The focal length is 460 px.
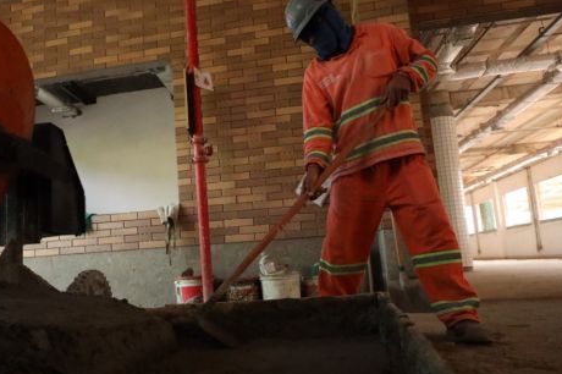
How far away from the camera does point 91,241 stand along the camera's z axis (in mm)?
5076

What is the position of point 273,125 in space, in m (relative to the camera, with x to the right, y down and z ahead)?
(-0.11, -0.66, 5.13)

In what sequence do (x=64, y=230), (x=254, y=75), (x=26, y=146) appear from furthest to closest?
(x=254, y=75) > (x=64, y=230) > (x=26, y=146)

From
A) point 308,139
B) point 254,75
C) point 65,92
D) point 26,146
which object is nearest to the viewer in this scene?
point 26,146

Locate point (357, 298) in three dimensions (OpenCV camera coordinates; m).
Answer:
(0.34, 0.52, 2.21)

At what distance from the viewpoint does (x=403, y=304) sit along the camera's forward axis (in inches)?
173

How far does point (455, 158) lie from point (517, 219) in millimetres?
11393

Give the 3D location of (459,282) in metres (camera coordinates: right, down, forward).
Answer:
(0.83, 0.47, 2.36)

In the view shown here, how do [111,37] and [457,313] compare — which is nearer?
[457,313]

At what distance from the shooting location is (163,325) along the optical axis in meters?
1.97

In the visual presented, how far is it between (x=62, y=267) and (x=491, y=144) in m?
15.8

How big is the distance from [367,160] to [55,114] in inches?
287

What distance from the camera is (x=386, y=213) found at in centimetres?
482

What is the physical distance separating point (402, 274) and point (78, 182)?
10.4ft

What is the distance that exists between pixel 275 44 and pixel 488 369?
418 cm

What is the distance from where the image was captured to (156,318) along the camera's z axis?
198 centimetres

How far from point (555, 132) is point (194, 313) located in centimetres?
1706

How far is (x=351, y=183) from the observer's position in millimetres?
2584

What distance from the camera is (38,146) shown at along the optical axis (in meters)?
2.05

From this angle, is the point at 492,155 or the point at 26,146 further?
the point at 492,155

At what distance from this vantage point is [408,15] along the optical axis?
4.94 meters

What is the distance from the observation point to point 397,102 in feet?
8.38

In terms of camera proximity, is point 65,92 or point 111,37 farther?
point 65,92
